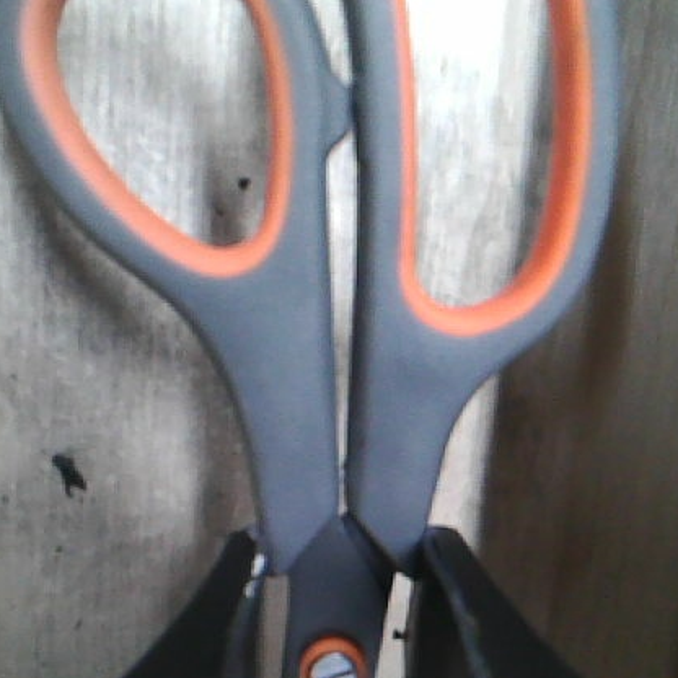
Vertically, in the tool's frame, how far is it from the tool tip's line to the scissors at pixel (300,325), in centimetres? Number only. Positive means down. -4.0
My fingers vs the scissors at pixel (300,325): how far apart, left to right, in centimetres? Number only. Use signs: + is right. -0.5
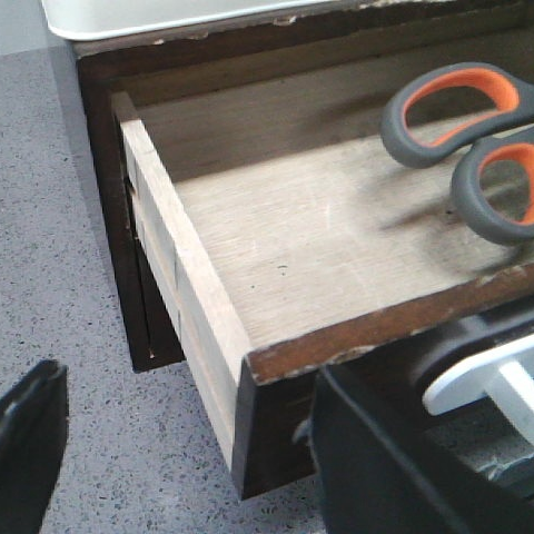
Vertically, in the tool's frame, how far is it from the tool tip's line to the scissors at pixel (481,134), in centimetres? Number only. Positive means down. -3.5
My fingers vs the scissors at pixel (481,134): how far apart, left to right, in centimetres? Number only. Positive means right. 12.0
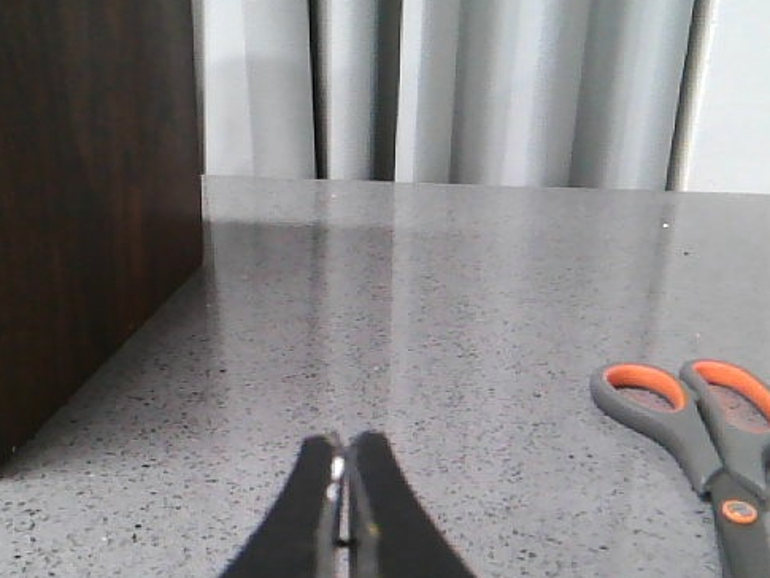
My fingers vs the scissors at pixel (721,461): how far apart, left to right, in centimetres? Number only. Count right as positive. 14.3
